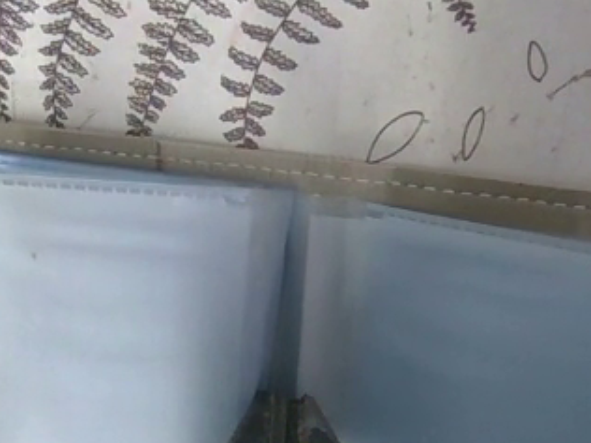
Along the camera's viewing axis, the spot at pixel (397, 133) is 0.144 metres out.
Looking through the camera, the spot at pixel (575, 339) is about 0.125 metres away.
The distance from the camera to the spot at pixel (100, 374) is 0.143 metres.
Along the camera's viewing axis, the spot at pixel (474, 146) is 0.140 metres out.
Measured point to point, the spot at pixel (251, 101) and the spot at pixel (474, 146) are 0.041 metres apart.
